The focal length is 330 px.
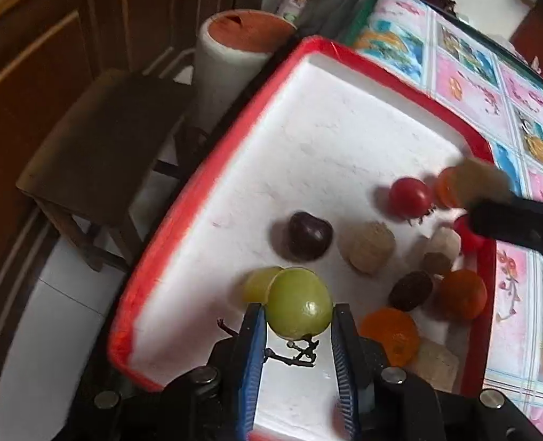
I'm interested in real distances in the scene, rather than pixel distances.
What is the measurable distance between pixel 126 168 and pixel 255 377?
553mm

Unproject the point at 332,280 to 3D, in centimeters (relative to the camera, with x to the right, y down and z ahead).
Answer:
(3.6, 3.6, 19.4)

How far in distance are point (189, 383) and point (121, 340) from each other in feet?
0.24

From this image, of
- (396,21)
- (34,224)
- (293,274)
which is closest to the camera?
(293,274)

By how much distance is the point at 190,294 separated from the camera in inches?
6.77

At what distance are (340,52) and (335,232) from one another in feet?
0.56

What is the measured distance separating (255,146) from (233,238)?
0.07 m

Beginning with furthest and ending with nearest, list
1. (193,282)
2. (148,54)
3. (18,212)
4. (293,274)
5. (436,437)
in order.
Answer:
(148,54) > (18,212) > (193,282) > (293,274) > (436,437)

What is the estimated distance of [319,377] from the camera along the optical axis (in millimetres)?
165

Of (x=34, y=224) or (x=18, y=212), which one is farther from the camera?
(x=34, y=224)

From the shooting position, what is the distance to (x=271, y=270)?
0.17m

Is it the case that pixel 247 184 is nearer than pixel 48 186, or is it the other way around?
pixel 247 184

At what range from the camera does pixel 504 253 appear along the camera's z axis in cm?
24.2

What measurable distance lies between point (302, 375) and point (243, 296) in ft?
0.18

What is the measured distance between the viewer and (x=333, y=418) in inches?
6.11

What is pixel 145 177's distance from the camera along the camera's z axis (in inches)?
22.29

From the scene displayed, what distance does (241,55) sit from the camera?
26.38 inches

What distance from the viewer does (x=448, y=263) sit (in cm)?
19.6

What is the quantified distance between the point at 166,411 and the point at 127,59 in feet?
3.85

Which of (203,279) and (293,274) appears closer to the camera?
(293,274)

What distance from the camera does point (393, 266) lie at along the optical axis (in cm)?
20.7

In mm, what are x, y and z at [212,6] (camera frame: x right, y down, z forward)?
(-272, -919, 1187)

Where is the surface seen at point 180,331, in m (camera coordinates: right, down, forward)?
(-0.049, 0.058, 0.162)
